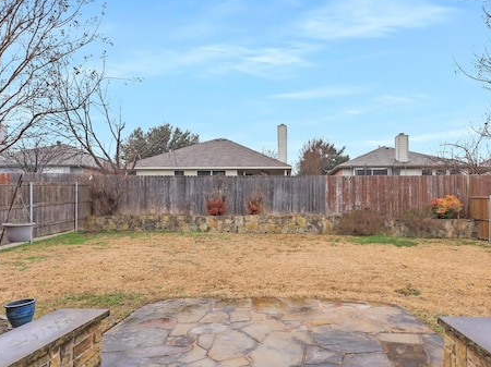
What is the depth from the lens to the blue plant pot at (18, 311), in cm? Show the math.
Edges: (4, 311), (35, 311)
Real size across the line of sight ≈ 25.6 cm
Size in pixels = 35 − 4 = 31 px
Focal length ≈ 370 px
Distance = focal length × real size ÷ size in pixels = 370 × 25.6 ÷ 31 = 305.5 cm
